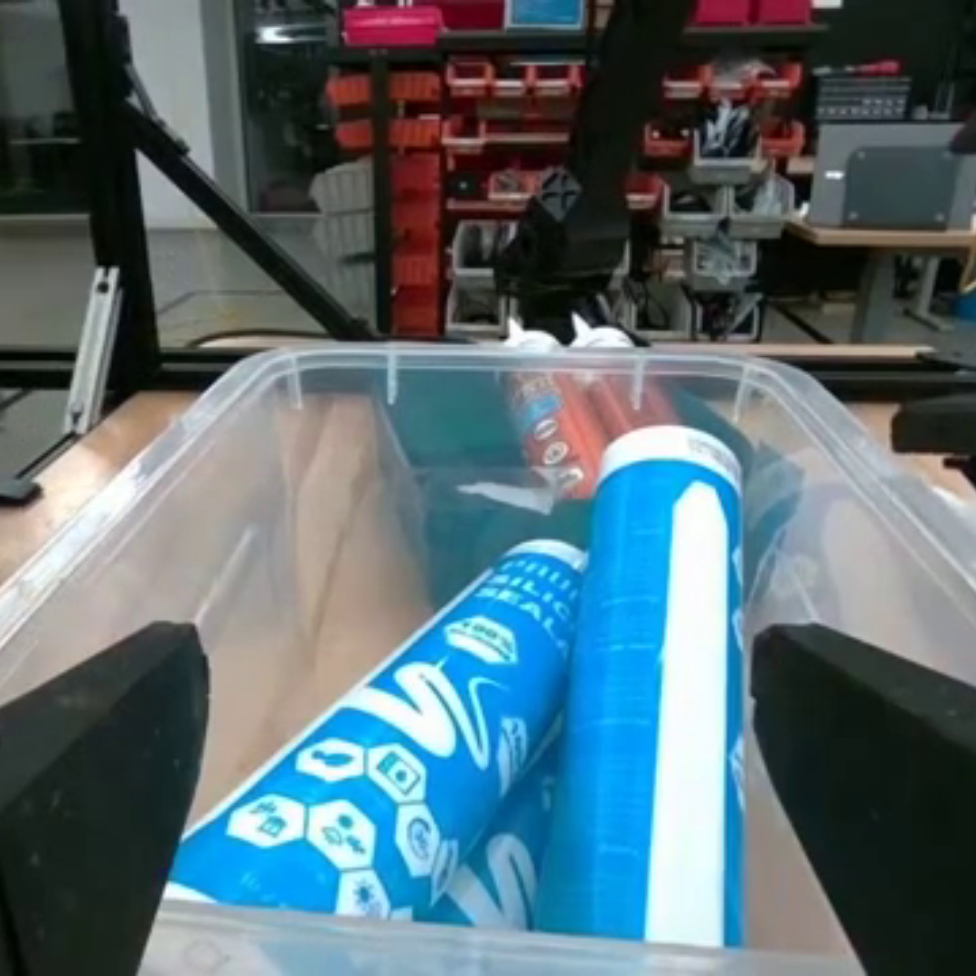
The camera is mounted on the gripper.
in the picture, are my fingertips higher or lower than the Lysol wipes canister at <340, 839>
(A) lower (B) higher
B

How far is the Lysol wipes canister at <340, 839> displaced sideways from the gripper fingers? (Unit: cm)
Left: 2.0 cm

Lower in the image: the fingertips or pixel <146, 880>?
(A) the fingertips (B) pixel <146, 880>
B

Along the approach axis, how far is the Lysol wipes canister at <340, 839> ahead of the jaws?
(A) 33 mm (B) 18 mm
A

